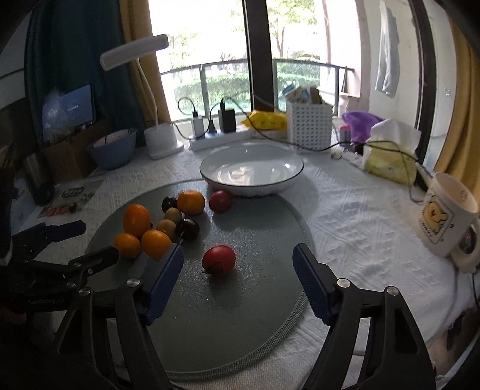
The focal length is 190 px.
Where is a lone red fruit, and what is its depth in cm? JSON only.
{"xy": [218, 259], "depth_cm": 16.2}
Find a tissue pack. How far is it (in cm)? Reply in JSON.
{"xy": [390, 159], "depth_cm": 26.5}
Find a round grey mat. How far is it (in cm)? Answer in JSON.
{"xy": [240, 300], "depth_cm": 15.0}
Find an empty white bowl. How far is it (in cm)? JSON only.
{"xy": [251, 169], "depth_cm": 34.4}
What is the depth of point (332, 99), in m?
1.79
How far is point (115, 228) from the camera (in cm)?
24.1
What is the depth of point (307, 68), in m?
1.61
